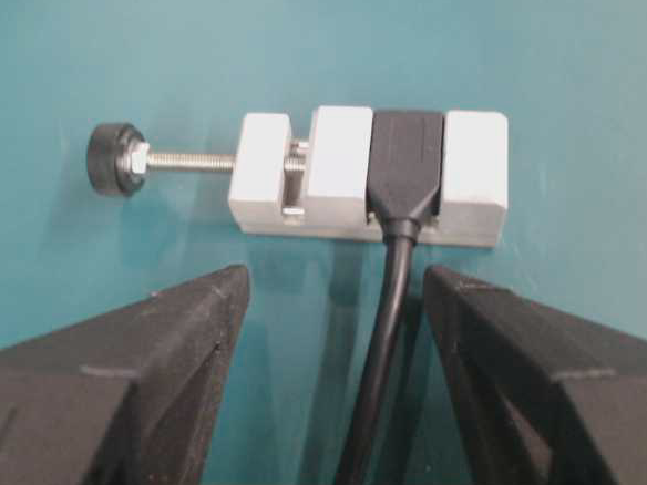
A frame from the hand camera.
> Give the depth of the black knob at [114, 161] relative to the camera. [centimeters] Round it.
around 15cm
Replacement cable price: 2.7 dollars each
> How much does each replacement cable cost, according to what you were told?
Each replacement cable costs 2.7 dollars.
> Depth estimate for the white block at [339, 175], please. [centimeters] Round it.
around 15cm
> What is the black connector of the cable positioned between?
The black connector is between two white blocks of the small vise.
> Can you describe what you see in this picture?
I see a small white vise with a threaded screw and black knob clamping the end of a black cable on a teal surface, with my two dark gripper fingers in the foreground.
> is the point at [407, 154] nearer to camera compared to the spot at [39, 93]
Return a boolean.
true
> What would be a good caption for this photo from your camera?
A black cable end clamped in a small white vise on a teal surface.
